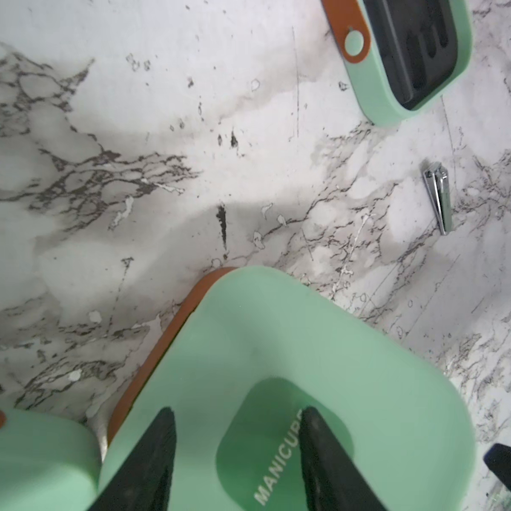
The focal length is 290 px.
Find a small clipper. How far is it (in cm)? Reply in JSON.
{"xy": [434, 176], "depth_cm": 20.7}
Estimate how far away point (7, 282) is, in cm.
10.3
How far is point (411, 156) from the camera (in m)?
0.20
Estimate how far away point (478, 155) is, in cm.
24.4
